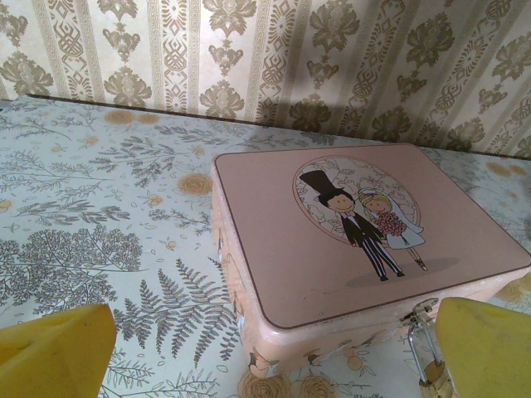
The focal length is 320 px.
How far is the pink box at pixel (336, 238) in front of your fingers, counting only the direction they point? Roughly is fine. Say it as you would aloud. fourteen centimetres
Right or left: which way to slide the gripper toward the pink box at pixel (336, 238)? right
